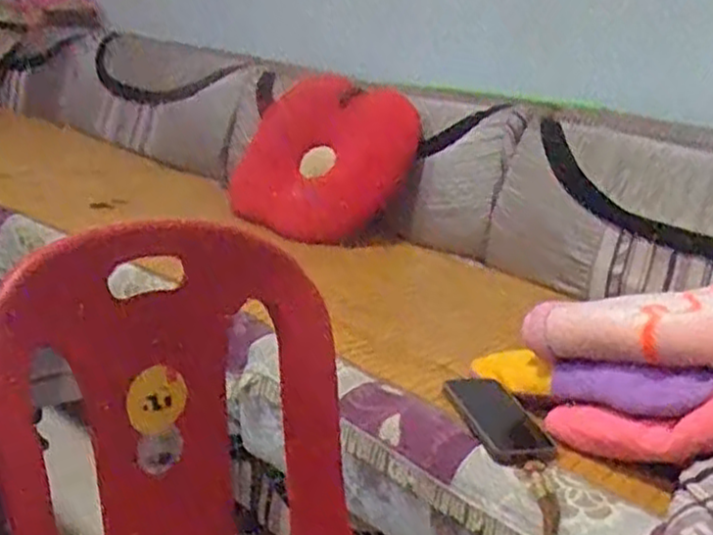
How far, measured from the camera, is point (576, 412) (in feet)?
2.847

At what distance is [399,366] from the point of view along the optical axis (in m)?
1.211

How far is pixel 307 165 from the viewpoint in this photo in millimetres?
1653

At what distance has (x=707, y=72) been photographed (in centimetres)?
141.0

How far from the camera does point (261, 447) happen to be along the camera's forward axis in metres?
1.115

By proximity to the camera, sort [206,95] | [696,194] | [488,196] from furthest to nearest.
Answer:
[206,95]
[488,196]
[696,194]

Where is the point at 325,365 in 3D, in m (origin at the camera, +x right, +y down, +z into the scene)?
(-0.036, 0.114, 0.875)

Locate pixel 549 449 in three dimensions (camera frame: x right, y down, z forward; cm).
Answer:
(21.6, 20.3, 84.5)

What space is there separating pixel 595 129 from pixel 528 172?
0.531ft

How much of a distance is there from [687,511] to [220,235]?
1.669 feet

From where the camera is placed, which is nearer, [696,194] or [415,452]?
[415,452]

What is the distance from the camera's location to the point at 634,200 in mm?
1375

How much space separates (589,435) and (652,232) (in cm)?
61.4

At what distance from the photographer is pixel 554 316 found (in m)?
0.912

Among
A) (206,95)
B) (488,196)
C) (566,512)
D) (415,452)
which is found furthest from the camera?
(206,95)

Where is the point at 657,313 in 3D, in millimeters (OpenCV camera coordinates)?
(352, 53, 883)

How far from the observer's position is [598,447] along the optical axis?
32.60 inches

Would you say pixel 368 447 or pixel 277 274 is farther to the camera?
pixel 368 447

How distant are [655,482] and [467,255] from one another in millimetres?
749

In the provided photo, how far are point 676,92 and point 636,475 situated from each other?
2.959 feet

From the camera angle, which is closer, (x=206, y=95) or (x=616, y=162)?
(x=616, y=162)

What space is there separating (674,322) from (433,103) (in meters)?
0.930

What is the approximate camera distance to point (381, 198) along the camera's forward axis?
192.8 cm
